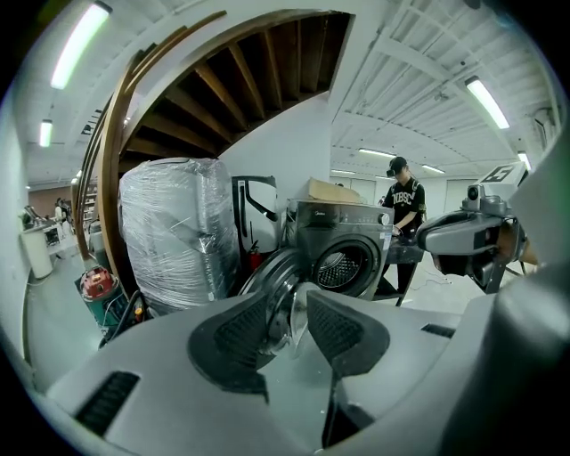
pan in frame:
no
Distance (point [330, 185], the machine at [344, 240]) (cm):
81.8
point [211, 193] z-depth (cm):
64.6
